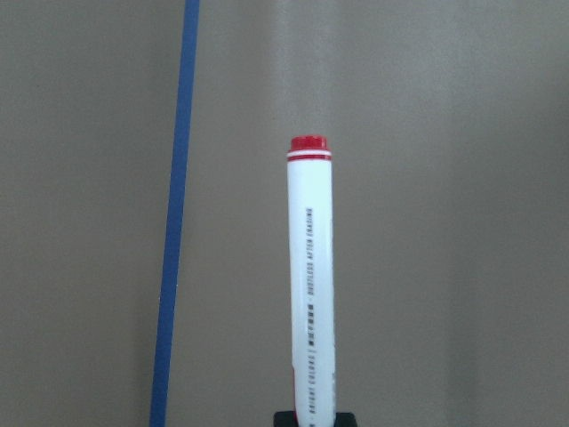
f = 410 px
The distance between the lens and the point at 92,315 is 26.9 cm.
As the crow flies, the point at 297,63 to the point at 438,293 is 19.1 cm.
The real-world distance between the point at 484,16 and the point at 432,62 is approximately 5.6 cm.
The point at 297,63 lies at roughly 29.1 cm from the camera.
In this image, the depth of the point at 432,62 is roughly 30.1 cm.
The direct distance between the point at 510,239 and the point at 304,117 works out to 17.4 cm.
